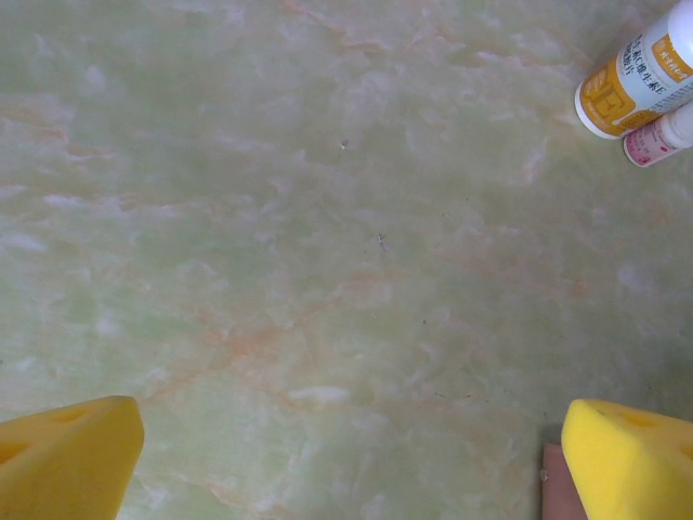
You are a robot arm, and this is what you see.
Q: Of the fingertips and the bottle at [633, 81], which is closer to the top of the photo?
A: the bottle at [633, 81]
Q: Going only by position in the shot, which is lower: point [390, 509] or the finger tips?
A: point [390, 509]
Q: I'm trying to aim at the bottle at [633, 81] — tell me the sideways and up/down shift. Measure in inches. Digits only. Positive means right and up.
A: (6.7, 1.6)
